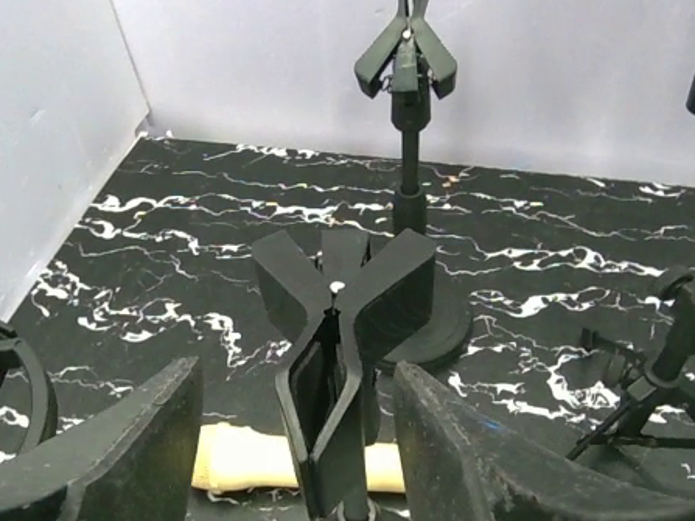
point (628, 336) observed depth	20.0 inches
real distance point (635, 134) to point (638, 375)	12.5 inches
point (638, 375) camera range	15.0 inches
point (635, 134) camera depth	24.2 inches
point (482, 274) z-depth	22.1 inches
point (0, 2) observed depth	20.5 inches
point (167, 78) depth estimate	28.4 inches
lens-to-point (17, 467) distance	3.0 inches
